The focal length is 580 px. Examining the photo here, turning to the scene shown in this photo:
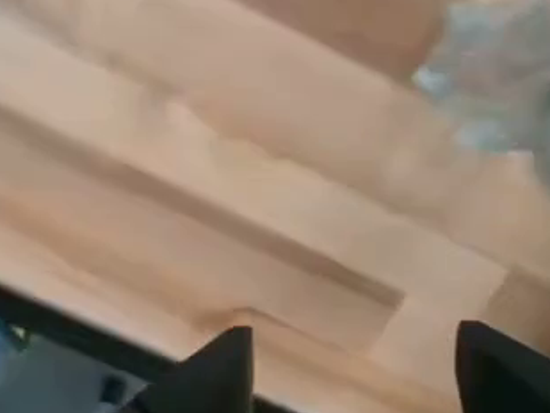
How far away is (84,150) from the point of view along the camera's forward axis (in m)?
0.284

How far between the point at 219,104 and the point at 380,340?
147 mm

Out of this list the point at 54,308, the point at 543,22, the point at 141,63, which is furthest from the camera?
the point at 54,308

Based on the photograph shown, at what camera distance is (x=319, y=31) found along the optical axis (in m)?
0.252

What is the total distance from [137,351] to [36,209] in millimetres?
94

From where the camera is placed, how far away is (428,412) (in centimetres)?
31.5

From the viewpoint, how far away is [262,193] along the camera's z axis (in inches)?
11.06

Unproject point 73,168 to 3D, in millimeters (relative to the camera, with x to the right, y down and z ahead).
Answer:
(-98, -18, 288)

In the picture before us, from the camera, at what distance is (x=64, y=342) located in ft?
1.070

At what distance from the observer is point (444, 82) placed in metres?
0.254

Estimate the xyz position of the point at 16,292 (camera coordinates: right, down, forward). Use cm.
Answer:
(-14.0, 4.8, 31.8)

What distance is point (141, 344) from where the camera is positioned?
321 mm

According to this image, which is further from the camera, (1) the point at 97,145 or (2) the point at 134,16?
(1) the point at 97,145

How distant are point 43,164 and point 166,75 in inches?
3.07

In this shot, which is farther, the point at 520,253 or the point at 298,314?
the point at 298,314

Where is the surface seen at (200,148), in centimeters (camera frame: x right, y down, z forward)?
(-3.5, -2.7, 27.7)

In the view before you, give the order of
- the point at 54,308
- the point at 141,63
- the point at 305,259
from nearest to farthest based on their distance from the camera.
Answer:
the point at 141,63
the point at 305,259
the point at 54,308

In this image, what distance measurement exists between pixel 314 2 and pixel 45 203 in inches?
6.44

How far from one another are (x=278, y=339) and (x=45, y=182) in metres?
0.143

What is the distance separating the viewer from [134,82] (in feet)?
0.885

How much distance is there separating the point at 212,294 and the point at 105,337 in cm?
6.9

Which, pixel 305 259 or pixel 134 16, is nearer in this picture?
pixel 134 16

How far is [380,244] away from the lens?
28.3 centimetres
